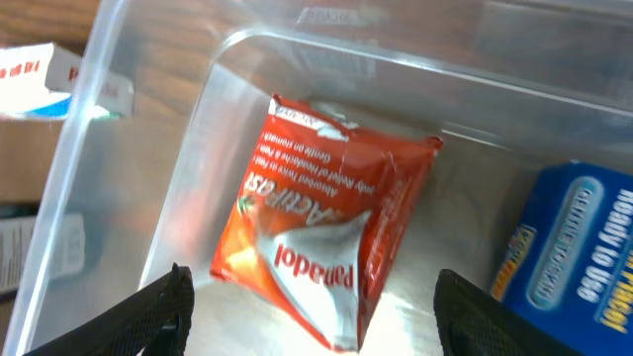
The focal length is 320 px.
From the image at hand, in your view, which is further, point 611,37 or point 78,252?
point 78,252

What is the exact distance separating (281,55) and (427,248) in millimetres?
122

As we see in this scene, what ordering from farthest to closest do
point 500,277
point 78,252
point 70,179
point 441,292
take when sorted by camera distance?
1. point 70,179
2. point 78,252
3. point 500,277
4. point 441,292

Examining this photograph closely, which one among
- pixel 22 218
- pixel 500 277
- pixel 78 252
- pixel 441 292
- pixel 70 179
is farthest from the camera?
pixel 70 179

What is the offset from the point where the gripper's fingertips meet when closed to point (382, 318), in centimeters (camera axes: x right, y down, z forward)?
(3.3, 3.3, 5.7)

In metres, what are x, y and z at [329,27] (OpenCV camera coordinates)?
(0.008, -0.076, 0.164)

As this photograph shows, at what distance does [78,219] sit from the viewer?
195mm

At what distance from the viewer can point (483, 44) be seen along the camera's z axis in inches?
5.60

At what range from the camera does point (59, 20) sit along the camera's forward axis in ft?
0.726

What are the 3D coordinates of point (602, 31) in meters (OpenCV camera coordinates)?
(0.117, -0.059, 0.129)

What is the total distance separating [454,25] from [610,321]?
126mm

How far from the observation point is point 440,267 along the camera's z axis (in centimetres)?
14.4

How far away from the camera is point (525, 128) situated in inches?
5.36

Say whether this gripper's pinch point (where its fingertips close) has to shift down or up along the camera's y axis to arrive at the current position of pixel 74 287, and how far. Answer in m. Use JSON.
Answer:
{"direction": "down", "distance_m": 0.039}

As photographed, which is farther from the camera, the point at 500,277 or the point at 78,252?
the point at 78,252

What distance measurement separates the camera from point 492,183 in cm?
13.9

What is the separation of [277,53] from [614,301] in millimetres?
169

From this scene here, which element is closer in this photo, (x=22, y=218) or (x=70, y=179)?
(x=22, y=218)

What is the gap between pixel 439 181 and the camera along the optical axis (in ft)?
0.477

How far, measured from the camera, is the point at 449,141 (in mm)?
145

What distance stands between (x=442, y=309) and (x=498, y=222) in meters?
0.067

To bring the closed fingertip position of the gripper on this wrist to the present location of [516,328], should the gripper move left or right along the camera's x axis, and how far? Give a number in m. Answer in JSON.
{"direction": "right", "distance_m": 0.040}

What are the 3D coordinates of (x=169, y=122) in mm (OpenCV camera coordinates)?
(-86, -33, 192)

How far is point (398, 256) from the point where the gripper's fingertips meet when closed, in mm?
68

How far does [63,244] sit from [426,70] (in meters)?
0.220

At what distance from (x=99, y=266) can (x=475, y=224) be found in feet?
0.728

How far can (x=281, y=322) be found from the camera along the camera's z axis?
16.6cm
